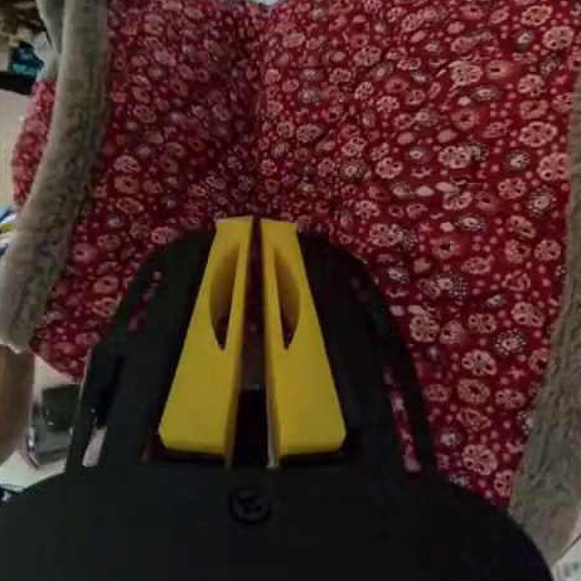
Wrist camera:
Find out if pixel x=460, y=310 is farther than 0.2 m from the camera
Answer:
Nope
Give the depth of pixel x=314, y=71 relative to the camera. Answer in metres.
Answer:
0.182
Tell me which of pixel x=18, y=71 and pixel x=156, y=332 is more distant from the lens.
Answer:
pixel x=18, y=71
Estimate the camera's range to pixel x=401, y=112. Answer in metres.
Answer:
0.152
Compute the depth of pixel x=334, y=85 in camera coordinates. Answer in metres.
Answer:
0.175
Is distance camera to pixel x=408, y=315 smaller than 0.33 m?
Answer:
Yep
